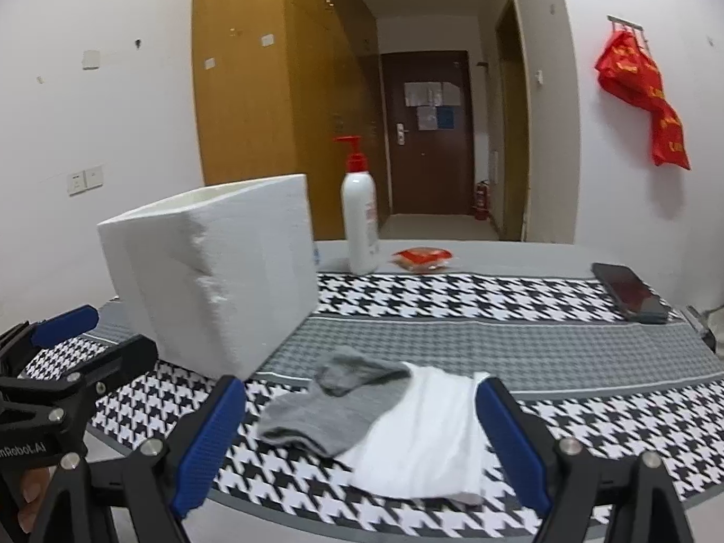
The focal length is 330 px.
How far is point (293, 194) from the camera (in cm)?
31.9
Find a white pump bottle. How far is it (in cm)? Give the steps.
Pixel: (359, 216)
Endpoints: (353, 135), (365, 274)
Size in the image = sqrt((365 - 353)**2 + (274 - 135)**2) = 140 px
Real size ~ 19.9 cm
Distance = focal length * real size / size in the image = 330 * 19.9 / 140 = 46.9 cm
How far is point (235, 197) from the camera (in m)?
0.24
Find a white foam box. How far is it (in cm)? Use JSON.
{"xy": [216, 275], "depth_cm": 23.1}
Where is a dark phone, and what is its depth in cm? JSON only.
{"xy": [629, 293], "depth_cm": 32.3}
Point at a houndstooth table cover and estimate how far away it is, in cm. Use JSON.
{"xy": [571, 338], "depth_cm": 28.4}
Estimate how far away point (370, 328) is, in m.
0.34
